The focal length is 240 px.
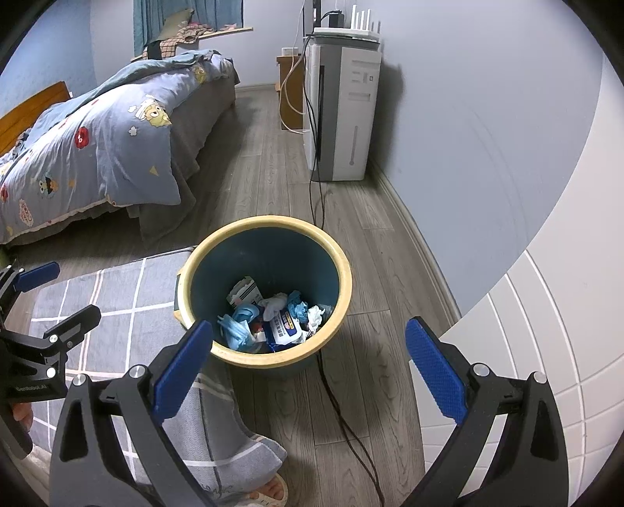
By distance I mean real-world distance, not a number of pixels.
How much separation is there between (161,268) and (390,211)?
75.8 cm

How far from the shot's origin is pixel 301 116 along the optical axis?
1.316m

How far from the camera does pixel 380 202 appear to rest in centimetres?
89.6

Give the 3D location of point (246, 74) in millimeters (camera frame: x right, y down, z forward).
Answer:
(-775, -2248, 2289)

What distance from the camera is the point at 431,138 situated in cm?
54.2

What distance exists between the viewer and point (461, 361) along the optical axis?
69 mm

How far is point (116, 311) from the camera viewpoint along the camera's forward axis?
320 millimetres

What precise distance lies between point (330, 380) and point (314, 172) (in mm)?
775

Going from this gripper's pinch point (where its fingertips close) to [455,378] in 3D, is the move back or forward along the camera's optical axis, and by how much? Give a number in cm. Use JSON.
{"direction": "back", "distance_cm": 6.8}

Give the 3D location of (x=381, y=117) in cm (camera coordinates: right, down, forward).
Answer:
(29.0, -55.4, 82.0)

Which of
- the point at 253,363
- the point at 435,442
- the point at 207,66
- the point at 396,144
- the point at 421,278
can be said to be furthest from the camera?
the point at 207,66

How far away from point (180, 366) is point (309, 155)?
3.207 feet

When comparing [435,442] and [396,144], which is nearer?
[435,442]

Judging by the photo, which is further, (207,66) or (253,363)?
(207,66)

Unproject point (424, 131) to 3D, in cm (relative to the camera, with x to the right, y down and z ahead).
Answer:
(33.1, -35.5, 56.2)

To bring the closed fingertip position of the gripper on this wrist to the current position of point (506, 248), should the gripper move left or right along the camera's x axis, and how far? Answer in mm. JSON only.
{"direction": "right", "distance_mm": 376}

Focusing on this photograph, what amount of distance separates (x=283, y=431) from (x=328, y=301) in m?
0.300

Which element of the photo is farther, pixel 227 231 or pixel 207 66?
pixel 207 66

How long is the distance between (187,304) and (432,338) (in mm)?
315

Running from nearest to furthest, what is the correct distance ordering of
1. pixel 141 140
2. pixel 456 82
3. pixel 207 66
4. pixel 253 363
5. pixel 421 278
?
pixel 253 363 < pixel 456 82 < pixel 141 140 < pixel 421 278 < pixel 207 66

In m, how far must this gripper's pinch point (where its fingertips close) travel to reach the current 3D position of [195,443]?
0.256

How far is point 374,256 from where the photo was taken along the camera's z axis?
28.26 inches

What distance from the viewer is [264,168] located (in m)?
1.047

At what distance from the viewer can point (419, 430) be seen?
15.28 inches

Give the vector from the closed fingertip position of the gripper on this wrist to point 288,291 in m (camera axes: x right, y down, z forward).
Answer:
(-0.048, 0.046, 0.415)

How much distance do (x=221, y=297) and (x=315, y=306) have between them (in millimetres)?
196

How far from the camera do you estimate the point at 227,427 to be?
27.5 cm
